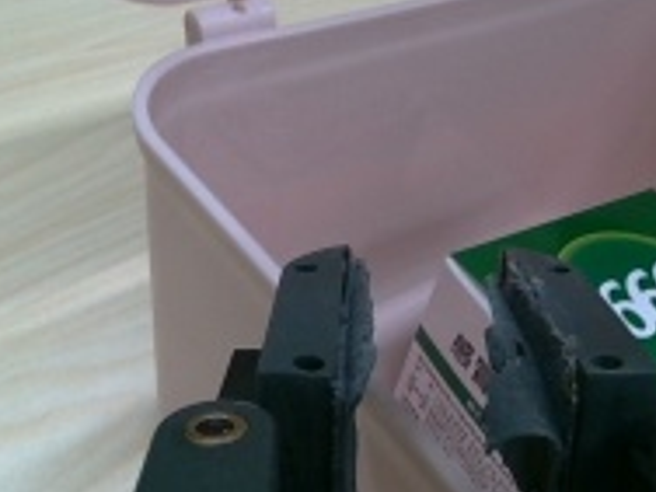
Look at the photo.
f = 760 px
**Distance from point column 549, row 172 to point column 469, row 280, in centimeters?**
11.4 cm

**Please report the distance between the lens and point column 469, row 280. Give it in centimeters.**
19.7 cm

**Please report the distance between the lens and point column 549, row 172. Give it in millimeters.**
293 mm

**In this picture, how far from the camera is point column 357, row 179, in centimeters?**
22.6 cm

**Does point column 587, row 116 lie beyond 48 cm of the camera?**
Nope

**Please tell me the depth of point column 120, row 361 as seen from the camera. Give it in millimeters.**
256 mm

